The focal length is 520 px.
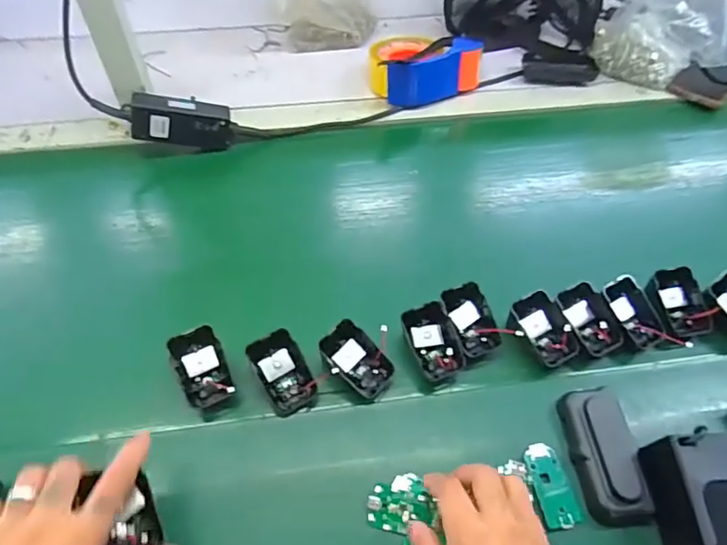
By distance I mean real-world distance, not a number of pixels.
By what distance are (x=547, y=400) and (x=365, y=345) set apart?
0.175m

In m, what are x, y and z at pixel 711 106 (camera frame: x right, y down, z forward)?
(0.506, -0.241, 0.753)

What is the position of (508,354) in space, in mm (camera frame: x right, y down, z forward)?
(141, 80, 504)

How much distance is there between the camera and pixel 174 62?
80.6 centimetres

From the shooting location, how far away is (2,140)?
2.250ft

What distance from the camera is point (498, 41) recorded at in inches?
34.73

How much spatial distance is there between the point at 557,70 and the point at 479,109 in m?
0.137

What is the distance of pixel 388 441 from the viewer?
1.444ft

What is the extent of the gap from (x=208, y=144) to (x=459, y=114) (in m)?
0.363

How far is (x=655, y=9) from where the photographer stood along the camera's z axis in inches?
30.48

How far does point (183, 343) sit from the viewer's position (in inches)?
18.26

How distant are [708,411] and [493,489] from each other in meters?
0.252

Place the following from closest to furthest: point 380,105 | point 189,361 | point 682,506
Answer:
point 682,506, point 189,361, point 380,105

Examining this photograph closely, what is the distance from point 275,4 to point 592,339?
63.8 centimetres

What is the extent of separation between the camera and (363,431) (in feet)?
1.453

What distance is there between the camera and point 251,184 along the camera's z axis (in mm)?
822

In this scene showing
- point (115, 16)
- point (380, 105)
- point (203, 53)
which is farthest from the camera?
point (203, 53)

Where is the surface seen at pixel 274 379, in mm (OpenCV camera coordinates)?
(-80, 97, 468)

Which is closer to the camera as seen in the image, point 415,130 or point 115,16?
point 115,16

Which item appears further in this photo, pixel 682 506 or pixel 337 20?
pixel 337 20

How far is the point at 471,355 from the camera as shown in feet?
1.609

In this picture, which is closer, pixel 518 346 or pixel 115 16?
pixel 518 346

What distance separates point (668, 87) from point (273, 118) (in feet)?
1.923
